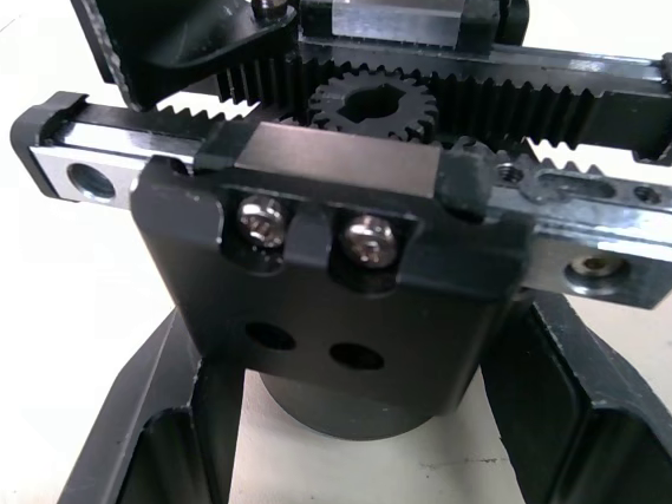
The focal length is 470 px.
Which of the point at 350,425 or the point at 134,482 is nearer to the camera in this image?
the point at 134,482

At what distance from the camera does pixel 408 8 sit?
67mm

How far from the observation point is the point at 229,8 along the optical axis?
2.68 inches

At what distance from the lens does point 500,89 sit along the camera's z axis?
0.216 feet

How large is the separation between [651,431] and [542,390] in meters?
0.013

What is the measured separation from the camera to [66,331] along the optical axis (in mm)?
105

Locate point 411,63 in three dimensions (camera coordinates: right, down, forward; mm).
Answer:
(11, -28, 68)

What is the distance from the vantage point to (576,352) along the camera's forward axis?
6.5 cm

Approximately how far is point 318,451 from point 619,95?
8.0 centimetres

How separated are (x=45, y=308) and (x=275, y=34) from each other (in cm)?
8.6

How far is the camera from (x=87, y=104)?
65 mm

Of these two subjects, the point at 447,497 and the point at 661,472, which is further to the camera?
the point at 447,497

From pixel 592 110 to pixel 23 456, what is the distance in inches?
4.56

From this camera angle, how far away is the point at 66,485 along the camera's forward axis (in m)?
0.054

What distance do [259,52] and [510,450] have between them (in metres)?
0.073

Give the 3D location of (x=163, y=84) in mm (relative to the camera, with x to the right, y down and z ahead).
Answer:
(-23, -22, 61)

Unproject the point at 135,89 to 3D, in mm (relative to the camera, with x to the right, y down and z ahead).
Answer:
(-26, -21, 58)

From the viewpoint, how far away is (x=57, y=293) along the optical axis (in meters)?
0.111

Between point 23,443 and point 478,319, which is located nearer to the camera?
point 478,319

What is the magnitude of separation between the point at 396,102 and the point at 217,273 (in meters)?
0.035

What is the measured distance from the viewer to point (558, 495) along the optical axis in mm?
67
